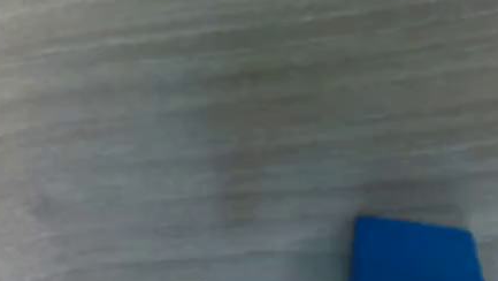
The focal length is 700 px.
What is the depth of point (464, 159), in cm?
15.3
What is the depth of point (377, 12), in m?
0.147
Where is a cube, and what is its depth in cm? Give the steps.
Pixel: (416, 280)
Edges: (350, 274), (481, 274)
Apparent span = 481 − 350 = 131 px
True span ≈ 2.6 cm
Depth = focal length × true span ÷ apparent span = 700 × 2.6 ÷ 131 = 13.9 cm
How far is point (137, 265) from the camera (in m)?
0.172
